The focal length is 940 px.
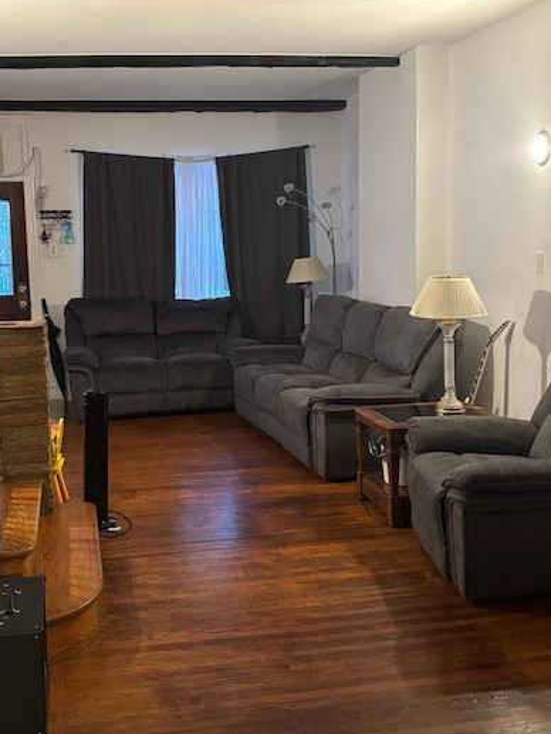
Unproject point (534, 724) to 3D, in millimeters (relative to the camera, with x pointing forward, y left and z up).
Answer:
(2807, -755, -1043)

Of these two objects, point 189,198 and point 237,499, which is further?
point 189,198

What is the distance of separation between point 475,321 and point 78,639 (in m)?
3.29

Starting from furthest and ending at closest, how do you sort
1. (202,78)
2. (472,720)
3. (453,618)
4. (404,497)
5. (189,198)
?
(189,198) → (202,78) → (404,497) → (453,618) → (472,720)

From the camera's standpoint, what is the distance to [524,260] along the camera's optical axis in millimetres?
5014

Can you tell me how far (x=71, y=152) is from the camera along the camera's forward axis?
778 cm

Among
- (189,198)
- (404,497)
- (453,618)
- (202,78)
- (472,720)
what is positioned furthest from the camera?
(189,198)

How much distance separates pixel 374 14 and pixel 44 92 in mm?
3216

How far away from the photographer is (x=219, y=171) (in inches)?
316

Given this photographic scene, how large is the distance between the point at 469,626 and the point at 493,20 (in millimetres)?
3313

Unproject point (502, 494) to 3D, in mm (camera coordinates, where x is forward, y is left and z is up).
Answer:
(3566, -845, -476)

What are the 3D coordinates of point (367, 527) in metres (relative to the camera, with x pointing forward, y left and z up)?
(4.55, -0.44, -0.77)

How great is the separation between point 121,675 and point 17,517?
785 mm

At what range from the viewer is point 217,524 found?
182 inches

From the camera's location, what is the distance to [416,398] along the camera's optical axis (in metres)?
5.48

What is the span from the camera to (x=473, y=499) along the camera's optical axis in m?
3.55

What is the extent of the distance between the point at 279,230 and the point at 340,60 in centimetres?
229

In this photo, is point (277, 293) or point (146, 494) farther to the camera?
point (277, 293)

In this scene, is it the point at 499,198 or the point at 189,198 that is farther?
the point at 189,198

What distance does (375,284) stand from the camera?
6.95 metres

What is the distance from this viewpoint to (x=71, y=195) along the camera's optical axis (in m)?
7.84

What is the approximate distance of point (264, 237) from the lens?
8.18 meters

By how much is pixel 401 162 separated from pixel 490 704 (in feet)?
13.4
